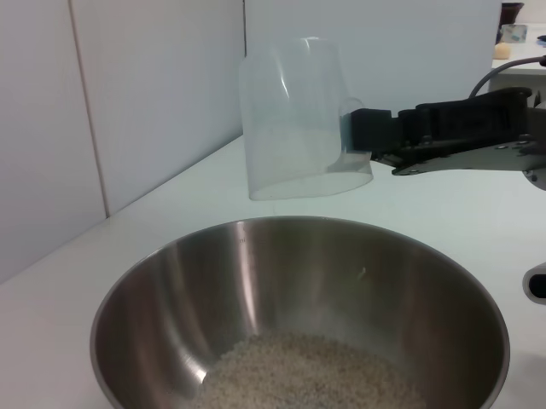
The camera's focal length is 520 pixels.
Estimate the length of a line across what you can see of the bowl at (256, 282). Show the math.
Physical size: about 21.6 cm
Opposite edges: (97, 312), (499, 312)
Size in the image = 499 - 97 = 402 px
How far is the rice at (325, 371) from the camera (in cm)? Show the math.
Physical size: about 12.7 cm
Opposite edges: (212, 371), (398, 371)
Size in the image = 398 - 212 = 186 px
Depth = focal length * physical size / size in the image = 520 * 12.7 / 186 = 35.5 cm
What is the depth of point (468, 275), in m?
0.314
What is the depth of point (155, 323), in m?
0.336
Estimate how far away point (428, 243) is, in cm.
52.2
